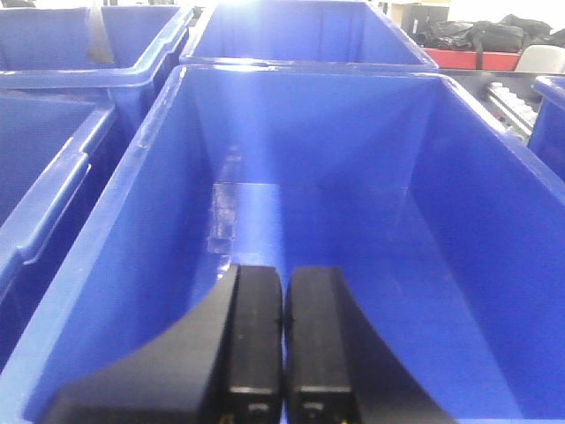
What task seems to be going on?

Possibly bin picking or sorting, but it's unclear.

Is the blue bin located at <132, 264> or is pixel <263, 87> the farther one from the camera?

pixel <263, 87>

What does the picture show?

A dark two-fingered gripper points into an empty blue bin, with more blue bins around it and some dark items in the background.

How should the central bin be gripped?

By its rim.

